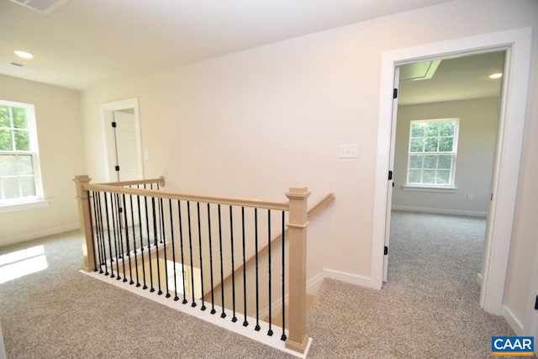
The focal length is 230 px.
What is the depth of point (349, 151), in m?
2.098
